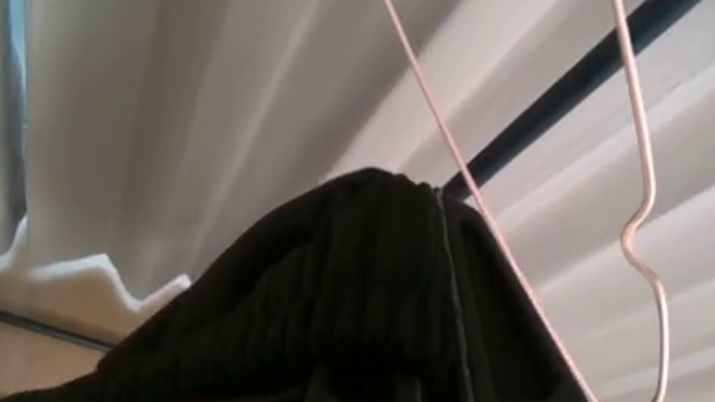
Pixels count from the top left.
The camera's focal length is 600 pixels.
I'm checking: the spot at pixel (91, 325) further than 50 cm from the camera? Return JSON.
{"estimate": true}
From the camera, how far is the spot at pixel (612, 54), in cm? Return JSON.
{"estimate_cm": 33.2}
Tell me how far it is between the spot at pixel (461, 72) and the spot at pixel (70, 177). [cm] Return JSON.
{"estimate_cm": 62.2}
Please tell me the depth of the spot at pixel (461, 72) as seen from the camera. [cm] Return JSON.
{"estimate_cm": 63.7}
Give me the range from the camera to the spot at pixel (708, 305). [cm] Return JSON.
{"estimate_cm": 91.8}
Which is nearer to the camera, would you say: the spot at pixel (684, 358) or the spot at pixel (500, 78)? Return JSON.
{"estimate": "spot at pixel (500, 78)"}
